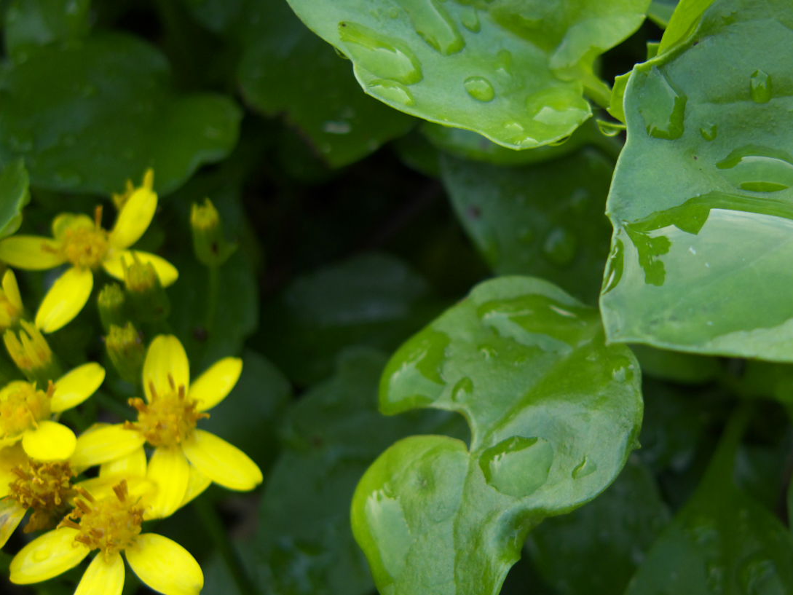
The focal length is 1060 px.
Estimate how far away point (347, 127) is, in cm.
14.2
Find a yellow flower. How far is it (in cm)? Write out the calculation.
Pixel: (87, 253)
Opposite edges: (37, 309), (157, 204)
Span in pixels = √((157 − 37)² + (309 − 204)²) = 159 px
Physical span ≈ 1.9 cm
Depth = focal length × physical span / span in pixels = 1060 × 1.9 / 159 = 12.7 cm
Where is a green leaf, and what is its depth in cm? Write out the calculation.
Pixel: (108, 118)
Opposite edges: (2, 106), (234, 132)
Span in pixels = √((234 − 2)² + (132 − 106)²) = 233 px
Physical span ≈ 3.1 cm
Depth = focal length × physical span / span in pixels = 1060 × 3.1 / 233 = 14.1 cm
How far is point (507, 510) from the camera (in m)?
0.095
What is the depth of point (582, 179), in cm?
13.8
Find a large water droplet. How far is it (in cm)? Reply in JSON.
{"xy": [759, 170], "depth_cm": 9.4}
